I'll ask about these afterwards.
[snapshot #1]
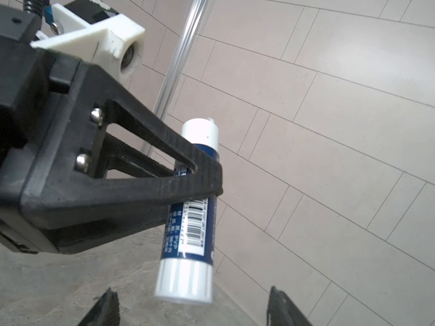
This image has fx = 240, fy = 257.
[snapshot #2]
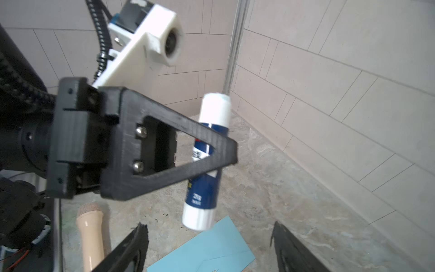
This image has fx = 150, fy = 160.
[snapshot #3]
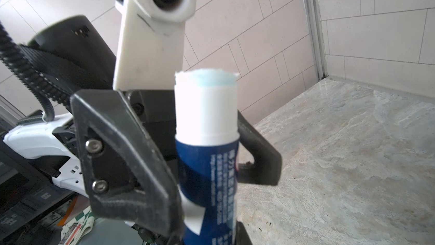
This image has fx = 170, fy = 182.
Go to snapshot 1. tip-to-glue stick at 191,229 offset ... 0.1 cm right; 1.5 cm up; 2.4 cm forward.
